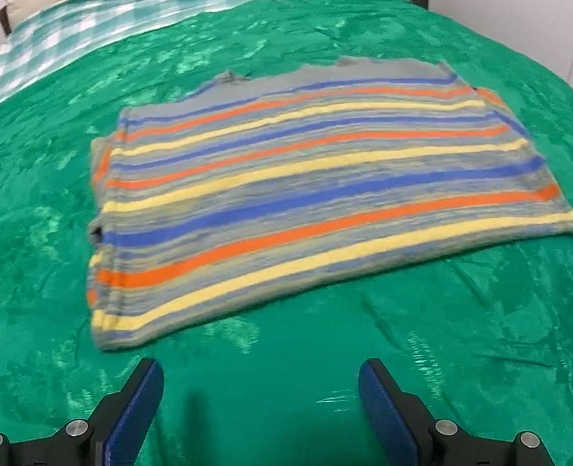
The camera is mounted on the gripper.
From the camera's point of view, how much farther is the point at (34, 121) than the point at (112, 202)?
Approx. 19.1 centimetres.
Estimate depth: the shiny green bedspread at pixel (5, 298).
Approx. 16.3 centimetres.
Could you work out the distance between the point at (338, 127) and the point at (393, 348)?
Approx. 17.3 centimetres.
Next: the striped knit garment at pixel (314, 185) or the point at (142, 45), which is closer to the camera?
The striped knit garment at pixel (314, 185).
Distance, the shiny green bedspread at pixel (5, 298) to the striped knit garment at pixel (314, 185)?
Approx. 23.7 centimetres.
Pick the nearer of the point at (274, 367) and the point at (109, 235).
The point at (274, 367).
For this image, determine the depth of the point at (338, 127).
Approx. 24.0 centimetres.
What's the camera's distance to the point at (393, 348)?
Approx. 13.2 centimetres.
